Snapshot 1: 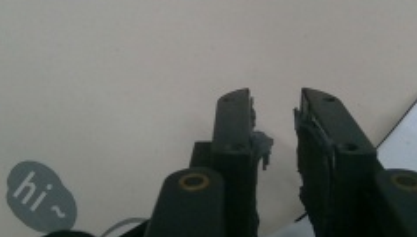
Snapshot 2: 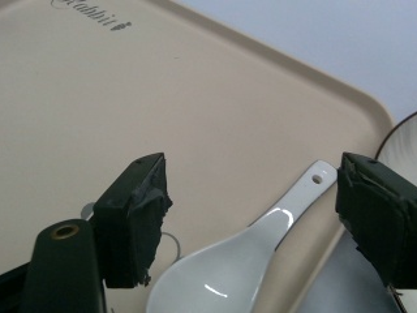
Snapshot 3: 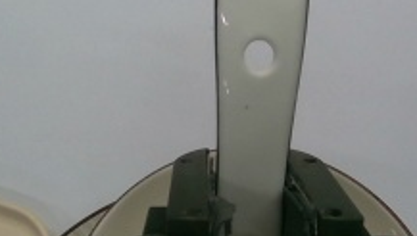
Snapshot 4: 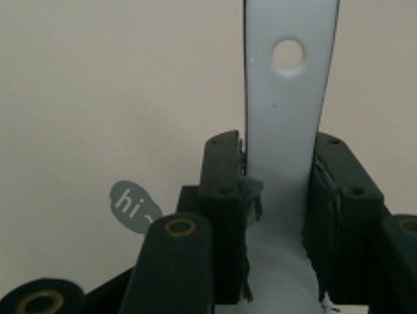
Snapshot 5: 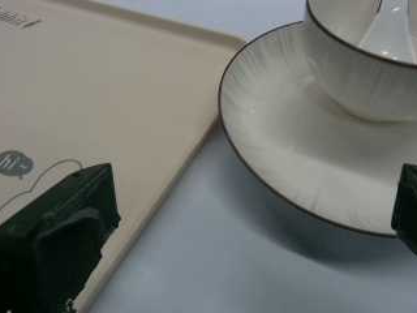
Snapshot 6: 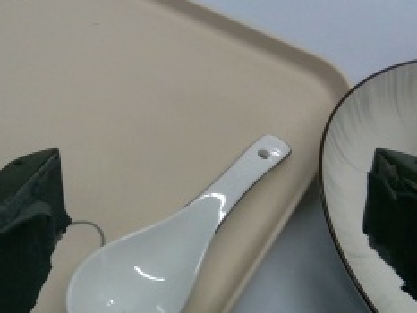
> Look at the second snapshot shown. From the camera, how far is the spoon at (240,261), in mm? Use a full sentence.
The spoon at (240,261) is at a depth of 144 mm.
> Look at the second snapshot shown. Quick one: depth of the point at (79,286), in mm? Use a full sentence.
The distance between the lens and the point at (79,286) is 53 mm.
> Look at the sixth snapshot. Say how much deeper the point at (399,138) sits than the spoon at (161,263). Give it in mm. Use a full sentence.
Compared with the spoon at (161,263), the point at (399,138) is farther from the lens by 49 mm.
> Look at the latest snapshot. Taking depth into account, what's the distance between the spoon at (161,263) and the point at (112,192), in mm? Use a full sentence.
The vector from the spoon at (161,263) to the point at (112,192) has a length of 51 mm.
